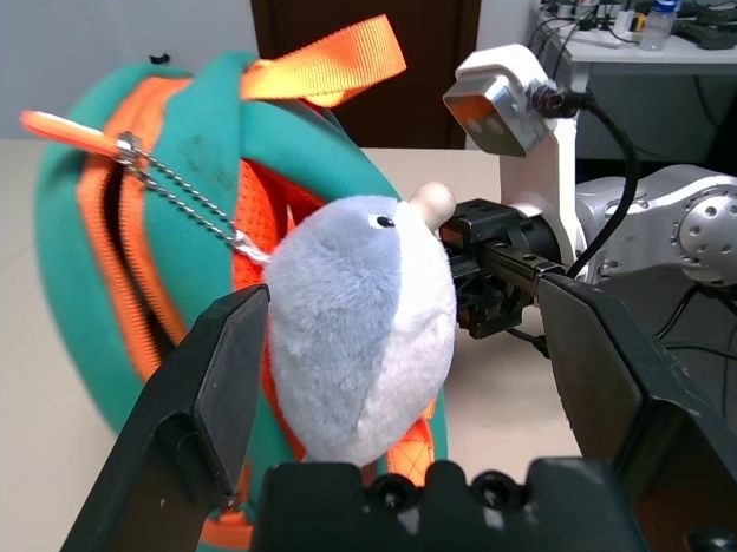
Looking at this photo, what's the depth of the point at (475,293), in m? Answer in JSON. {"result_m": 0.239}
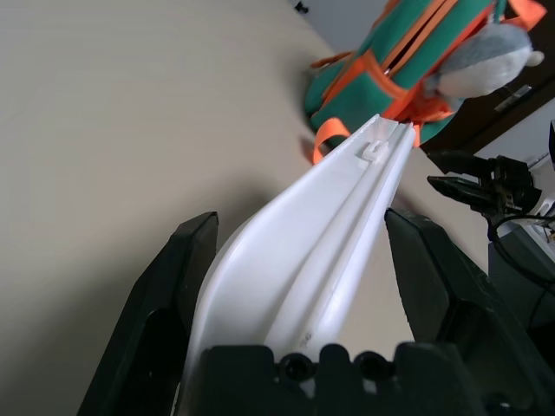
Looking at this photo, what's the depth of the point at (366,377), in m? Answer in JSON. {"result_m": 0.063}
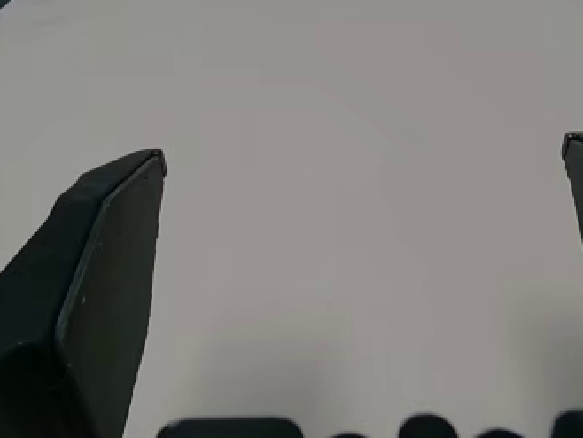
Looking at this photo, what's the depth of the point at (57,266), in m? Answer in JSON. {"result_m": 0.090}
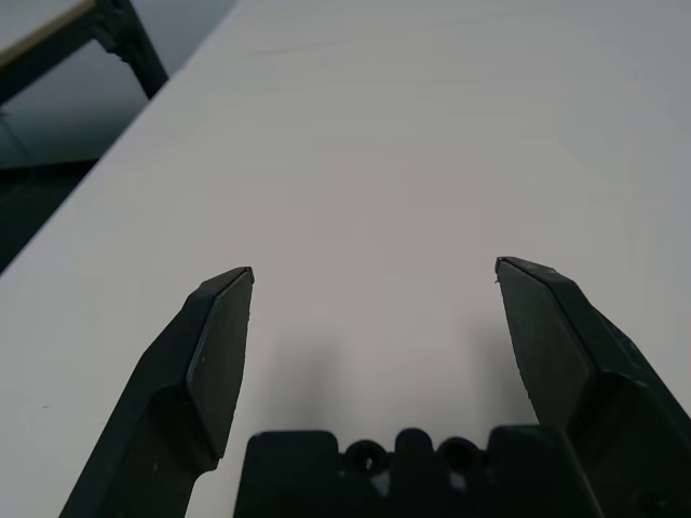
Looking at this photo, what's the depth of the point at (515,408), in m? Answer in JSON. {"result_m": 0.155}
